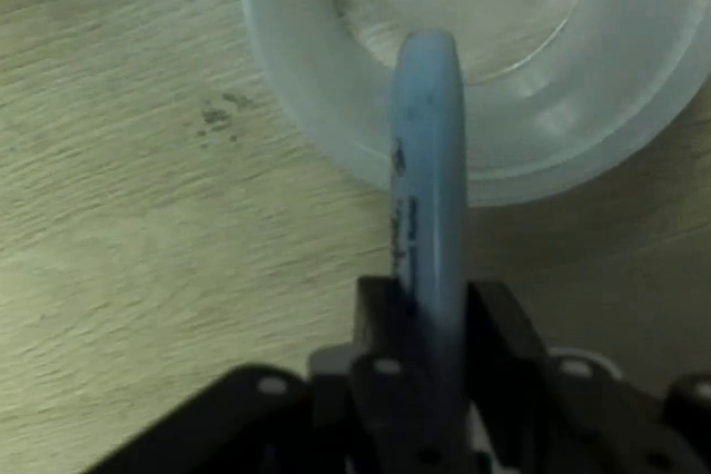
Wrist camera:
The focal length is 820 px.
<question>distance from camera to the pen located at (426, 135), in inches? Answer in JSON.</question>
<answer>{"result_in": 6.4}</answer>
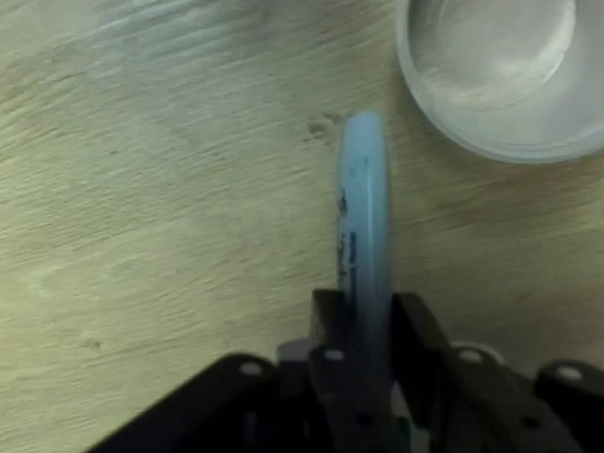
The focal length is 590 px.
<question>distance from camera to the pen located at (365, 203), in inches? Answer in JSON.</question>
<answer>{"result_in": 6.3}</answer>
